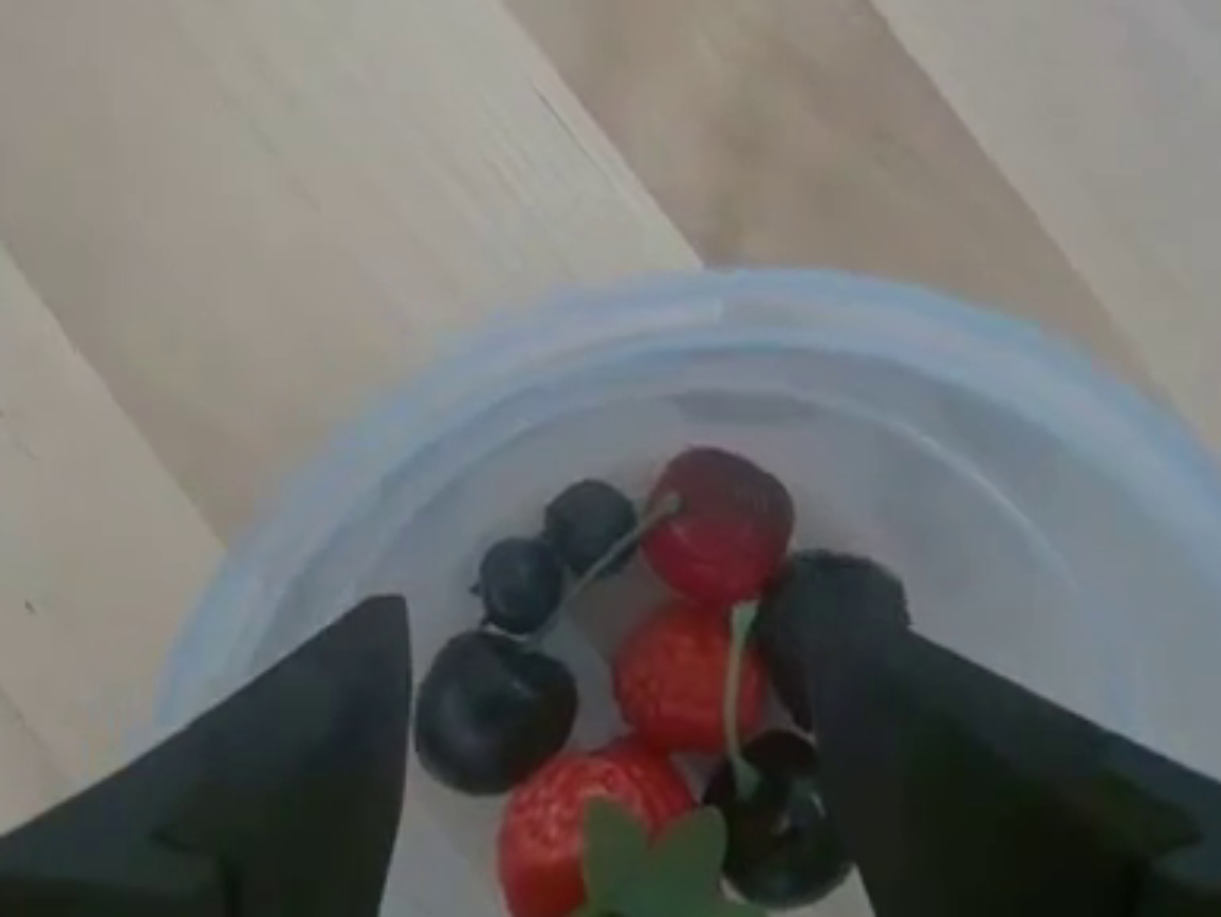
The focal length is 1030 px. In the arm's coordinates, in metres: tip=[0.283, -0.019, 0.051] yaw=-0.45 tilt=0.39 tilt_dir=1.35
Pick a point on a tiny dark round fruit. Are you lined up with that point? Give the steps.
Tiny dark round fruit: pixel (493, 709)
Where the gripper would land: (630, 608)
Gap right in the picture ≈ -0.019 m
Gap up in the picture ≈ -0.014 m
Picture right, in the arm's axes = (cos(yaw), sin(yaw)) = (cos(-0.45), sin(-0.45)) = (0.900, -0.435)
Picture up, in the arm's axes = (-sin(yaw), cos(yaw)) = (0.435, 0.900)
Move = gap right × picture right + gap up × picture up = -0.019 × (0.900, -0.435) + (-0.014) × (0.435, 0.900) = (-0.023, -0.004) m
Target = tip + move = (0.283, -0.019) + (-0.023, -0.004) = (0.260, -0.023) m
Distance to move = √((-0.023)² + (-0.004)²) = 0.023 m
Lined up (within 0.02 m)? 0.023 ≥ 0.02, so no
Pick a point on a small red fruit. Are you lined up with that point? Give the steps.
Small red fruit: pixel (670, 671)
Where the gripper would land: (630, 608)
Gap right in the picture ≈ 0.006 m
Gap up in the picture ≈ -0.008 m
Picture right, in the arm's axes = (cos(yaw), sin(yaw)) = (cos(-0.45), sin(-0.45)) = (0.900, -0.435)
Picture up, in the arm's axes = (-sin(yaw), cos(yaw)) = (0.435, 0.900)
Move = gap right × picture right + gap up × picture up = 0.006 × (0.900, -0.435) + (-0.008) × (0.435, 0.900) = (0.002, -0.010) m
Target = tip + move = (0.283, -0.019) + (0.002, -0.010) = (0.285, -0.029) m
Distance to move = √(0.002² + (-0.010)²) = 0.010 m
Lined up (within 0.02 m)? 0.010 < 0.02, so yes
